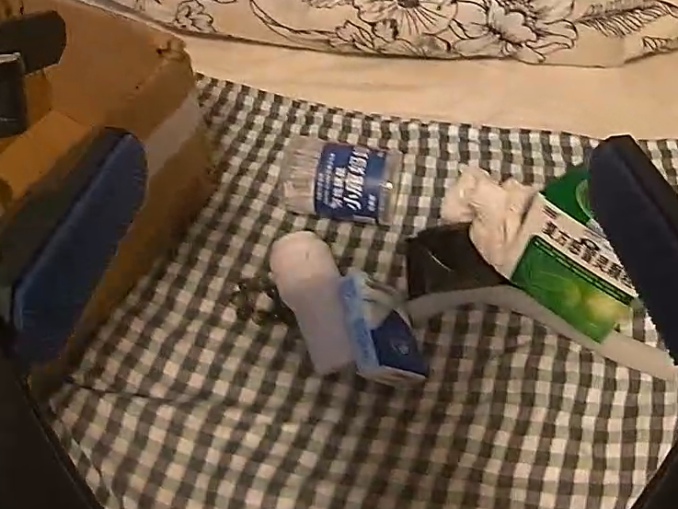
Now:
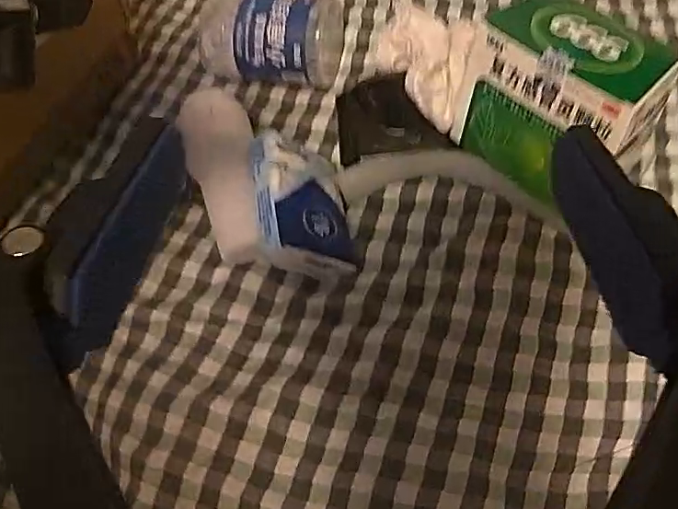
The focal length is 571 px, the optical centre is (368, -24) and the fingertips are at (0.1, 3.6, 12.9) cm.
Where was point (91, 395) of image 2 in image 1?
[198, 483]
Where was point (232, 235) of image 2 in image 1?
[327, 354]
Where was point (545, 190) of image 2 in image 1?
[579, 319]
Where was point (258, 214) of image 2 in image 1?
[353, 339]
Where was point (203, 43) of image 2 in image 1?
[283, 183]
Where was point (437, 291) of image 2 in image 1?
[491, 395]
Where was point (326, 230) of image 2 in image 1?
[406, 350]
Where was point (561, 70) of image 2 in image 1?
[600, 235]
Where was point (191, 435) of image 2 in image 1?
out of view
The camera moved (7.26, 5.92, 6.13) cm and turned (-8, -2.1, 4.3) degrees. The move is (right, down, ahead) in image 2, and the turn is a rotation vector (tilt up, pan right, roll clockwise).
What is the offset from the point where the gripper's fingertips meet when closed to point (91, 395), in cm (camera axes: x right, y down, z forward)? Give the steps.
Same point in image 1: (198, 483)
Lens distortion: too large to triangulate
Depth ≈ 20.6 cm
Right of the camera ≈ -14.2 cm
Down from the camera ≈ 21.4 cm
From the fingertips = (right, down, depth) - fingertips = (-14.2, 21.4, 20.6) - (0.1, 3.6, 12.9) = (-14.3, 17.8, 7.7) cm
Would closing now pinch that exact spot? no
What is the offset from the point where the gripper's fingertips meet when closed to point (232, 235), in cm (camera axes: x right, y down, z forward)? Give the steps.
Same point in image 1: (327, 354)
Lens distortion: too large to triangulate
Depth ≈ 26.7 cm
Right of the camera ≈ -7.1 cm
Down from the camera ≈ 13.4 cm
From the fingertips = (right, down, depth) - fingertips = (-7.1, 13.4, 26.7) - (0.1, 3.6, 12.9) = (-7.2, 9.8, 13.8) cm
Would closing now pinch that exact spot? no
